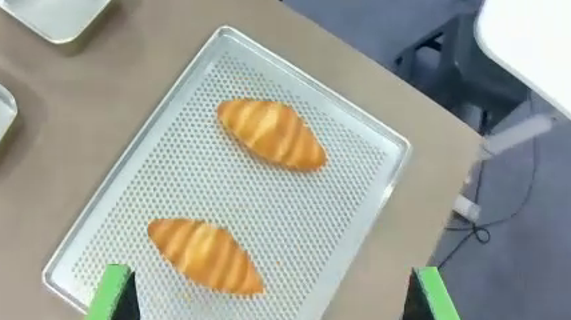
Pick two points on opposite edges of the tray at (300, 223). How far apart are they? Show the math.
Actual size ≈ 31.0 cm
Edges: (125, 150), (338, 286)
Size in the image = √((338 - 125)² + (286 - 150)²) = 253 px
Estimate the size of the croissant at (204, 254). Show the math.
Actual size ≈ 13.1 cm
Edges: (149, 236), (258, 272)
Size in the image = √((258 - 149)² + (272 - 236)²) = 115 px
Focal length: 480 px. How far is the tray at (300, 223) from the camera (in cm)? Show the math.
Distance = focal length · actual size / size in the image = 480 · 31.0 / 253 = 58.8 cm
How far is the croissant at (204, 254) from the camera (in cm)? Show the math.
Distance = focal length · actual size / size in the image = 480 · 13.1 / 115 = 54.7 cm
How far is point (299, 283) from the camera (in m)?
0.571
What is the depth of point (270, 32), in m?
0.658
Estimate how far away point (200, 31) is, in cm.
64.0
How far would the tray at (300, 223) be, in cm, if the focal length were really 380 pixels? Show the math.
Distance = focal length · actual size / size in the image = 380 · 31.0 / 253 = 46.6 cm
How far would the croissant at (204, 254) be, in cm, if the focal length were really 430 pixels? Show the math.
Distance = focal length · actual size / size in the image = 430 · 13.1 / 115 = 49.0 cm
